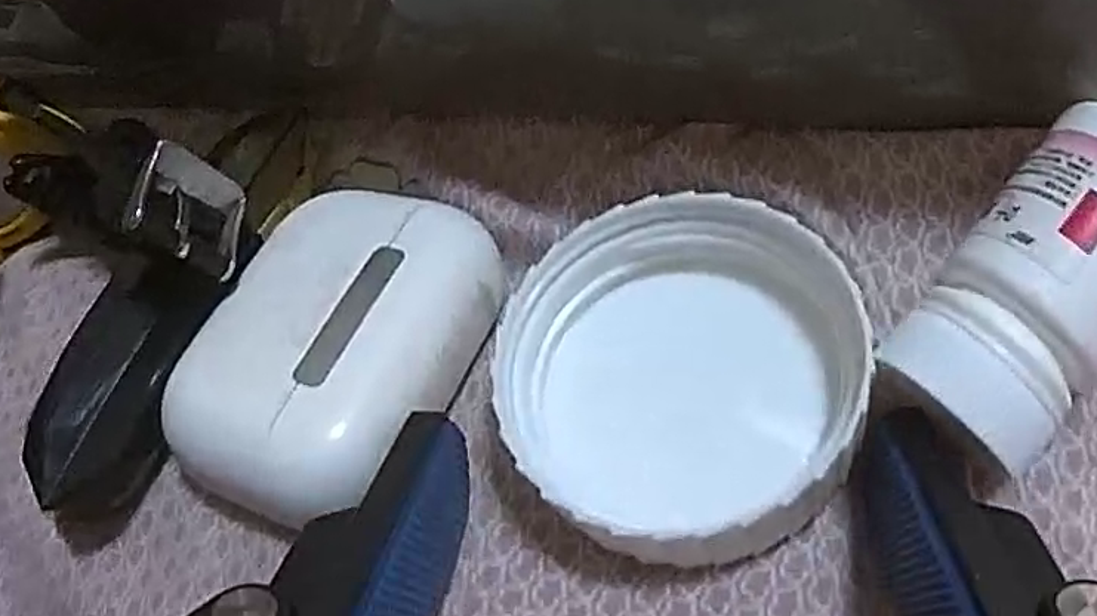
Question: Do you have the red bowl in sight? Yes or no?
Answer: No

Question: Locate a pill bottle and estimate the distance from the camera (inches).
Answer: 1054,280, 4 inches

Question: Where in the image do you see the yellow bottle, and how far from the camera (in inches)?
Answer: This photo doesn't show any yellow bottle.

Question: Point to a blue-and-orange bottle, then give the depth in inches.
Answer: I don't see a blue-and-orange bottle.

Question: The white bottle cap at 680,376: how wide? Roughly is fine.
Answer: 2 inches

